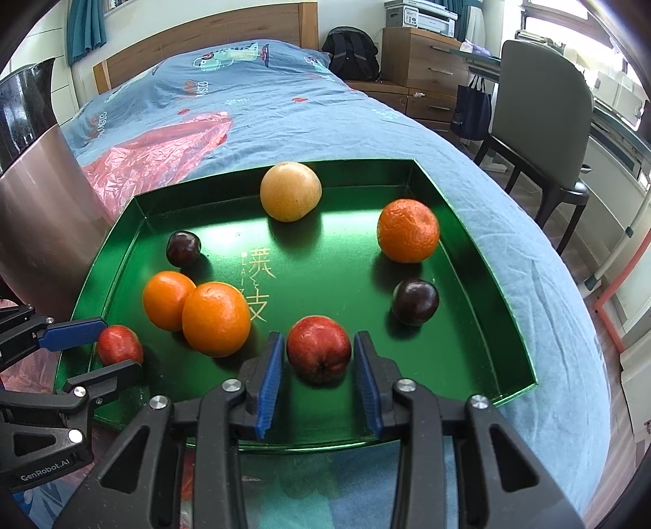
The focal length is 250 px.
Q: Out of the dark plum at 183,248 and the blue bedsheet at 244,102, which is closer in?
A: The dark plum, it seems.
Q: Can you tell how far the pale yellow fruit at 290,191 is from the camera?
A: The depth is 18.3 centimetres.
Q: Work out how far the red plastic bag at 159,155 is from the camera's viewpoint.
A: It's 31.9 centimetres away.
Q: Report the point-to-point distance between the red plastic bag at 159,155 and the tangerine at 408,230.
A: Straight line: 39.8 centimetres.
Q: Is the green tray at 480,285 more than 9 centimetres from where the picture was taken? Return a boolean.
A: True
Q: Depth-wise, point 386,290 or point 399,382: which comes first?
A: Point 399,382 is the nearer one.
